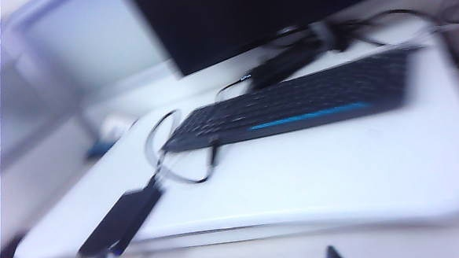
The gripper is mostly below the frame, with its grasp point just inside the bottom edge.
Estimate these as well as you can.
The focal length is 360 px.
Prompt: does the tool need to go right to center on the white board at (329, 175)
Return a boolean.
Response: true

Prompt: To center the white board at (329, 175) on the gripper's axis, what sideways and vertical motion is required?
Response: right by 3.4 inches, down by 7.3 inches

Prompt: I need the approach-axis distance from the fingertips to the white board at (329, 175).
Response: 9.5 inches

